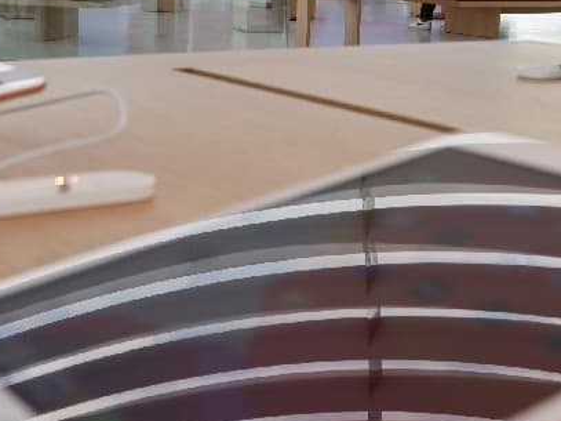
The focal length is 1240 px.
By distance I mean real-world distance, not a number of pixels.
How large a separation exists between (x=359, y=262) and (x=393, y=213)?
59 mm

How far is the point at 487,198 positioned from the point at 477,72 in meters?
0.78

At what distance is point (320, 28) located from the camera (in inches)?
298

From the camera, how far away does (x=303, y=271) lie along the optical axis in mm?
374

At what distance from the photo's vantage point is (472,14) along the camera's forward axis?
21.8ft

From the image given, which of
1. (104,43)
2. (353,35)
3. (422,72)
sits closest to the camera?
(422,72)

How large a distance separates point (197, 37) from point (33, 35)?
0.49 m

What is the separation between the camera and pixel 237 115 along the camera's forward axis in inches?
35.1

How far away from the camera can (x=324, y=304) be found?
1.12ft

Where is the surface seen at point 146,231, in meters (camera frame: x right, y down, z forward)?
(-0.06, 0.01, 0.57)

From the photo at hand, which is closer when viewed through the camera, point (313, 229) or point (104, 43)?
point (313, 229)

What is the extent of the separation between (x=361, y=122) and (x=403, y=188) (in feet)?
1.41

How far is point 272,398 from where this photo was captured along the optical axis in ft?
0.92

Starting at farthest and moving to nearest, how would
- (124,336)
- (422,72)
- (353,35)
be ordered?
1. (353,35)
2. (422,72)
3. (124,336)

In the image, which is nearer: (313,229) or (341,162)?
(313,229)

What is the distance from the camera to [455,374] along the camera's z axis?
0.94 feet

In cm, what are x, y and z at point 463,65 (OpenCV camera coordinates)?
(18, -14, 123)

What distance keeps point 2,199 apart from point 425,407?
0.36 meters

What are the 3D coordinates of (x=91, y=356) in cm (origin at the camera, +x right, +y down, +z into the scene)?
(-5, 4, 31)

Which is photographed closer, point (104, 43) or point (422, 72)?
point (422, 72)

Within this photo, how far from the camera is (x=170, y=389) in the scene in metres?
0.29

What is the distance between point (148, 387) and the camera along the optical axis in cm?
29

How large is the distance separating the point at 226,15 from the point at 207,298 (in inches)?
134
